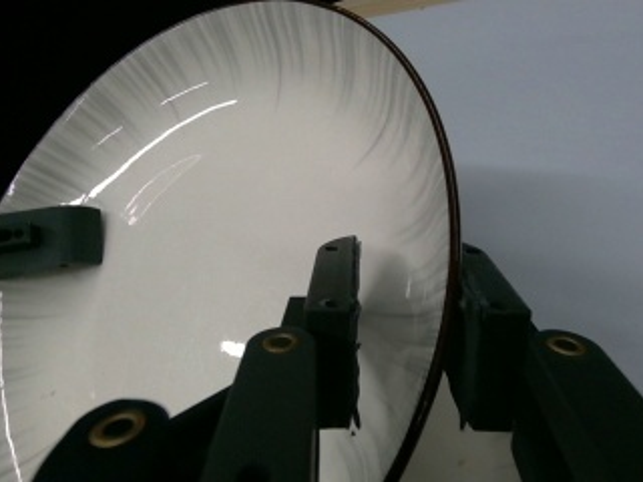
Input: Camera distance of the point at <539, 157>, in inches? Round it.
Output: Estimated at 9 in.
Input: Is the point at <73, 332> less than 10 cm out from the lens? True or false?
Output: false
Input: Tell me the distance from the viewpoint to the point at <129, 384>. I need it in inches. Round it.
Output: 6 in, roughly.
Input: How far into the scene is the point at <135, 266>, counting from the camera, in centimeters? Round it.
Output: It's roughly 17 cm from the lens.
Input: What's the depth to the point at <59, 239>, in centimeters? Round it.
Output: Maybe 17 cm.
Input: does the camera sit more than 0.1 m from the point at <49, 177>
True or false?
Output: true
